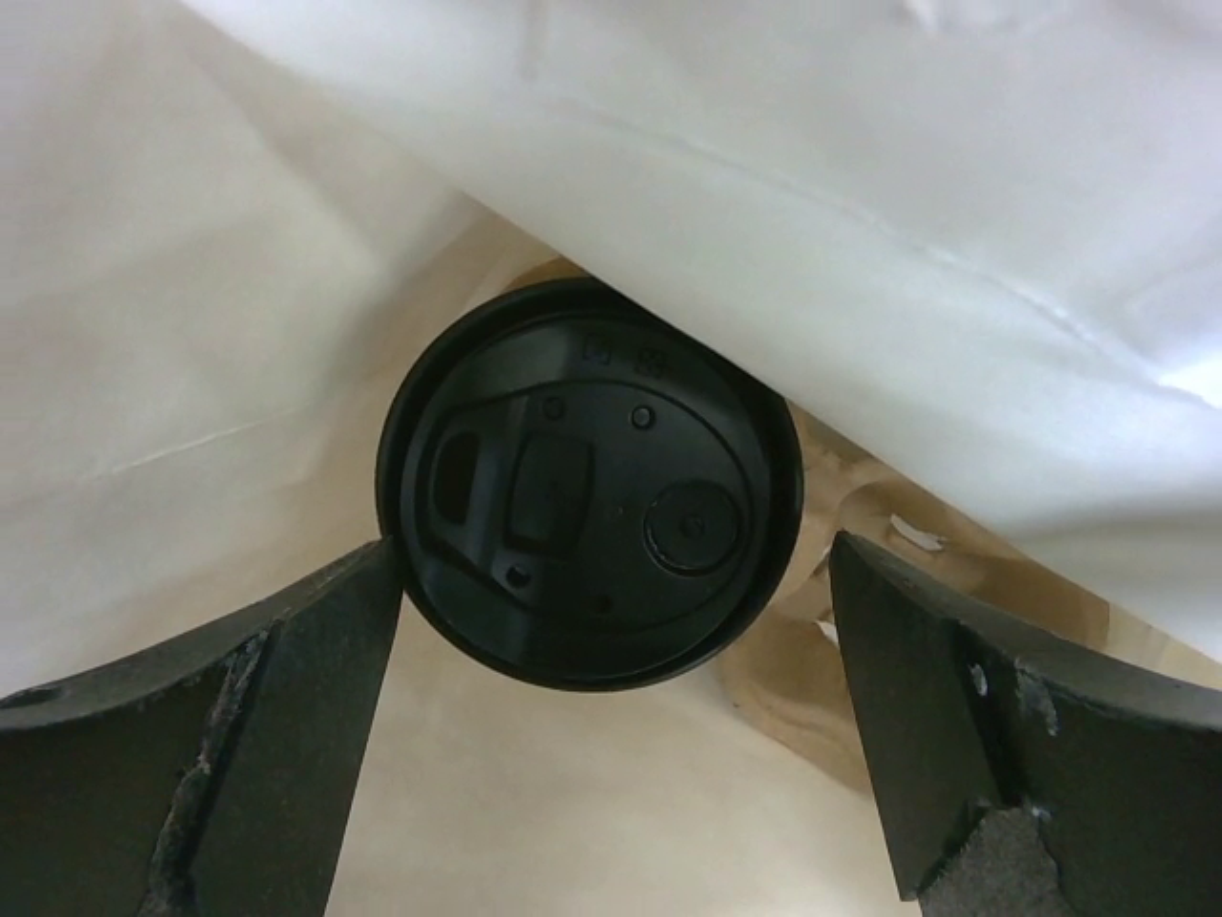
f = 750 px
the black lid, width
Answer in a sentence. From the image, the width of the black lid is estimated at 3.2 inches.
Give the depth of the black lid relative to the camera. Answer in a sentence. The distance from the camera to the black lid comes out to 5.6 inches.
